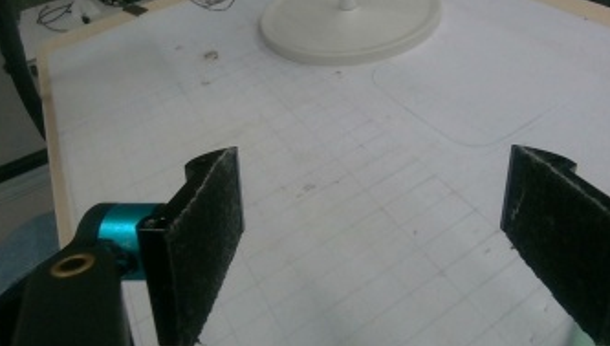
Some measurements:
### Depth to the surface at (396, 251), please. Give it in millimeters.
Maybe 246mm.

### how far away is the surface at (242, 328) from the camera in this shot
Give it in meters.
I'd estimate 0.232m.

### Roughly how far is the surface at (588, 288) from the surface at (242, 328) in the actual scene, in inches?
Around 7.7in.

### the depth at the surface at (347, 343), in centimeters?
Approximately 21.5cm.

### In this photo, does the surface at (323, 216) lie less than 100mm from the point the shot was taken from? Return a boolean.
False

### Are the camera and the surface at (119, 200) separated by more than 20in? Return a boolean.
False

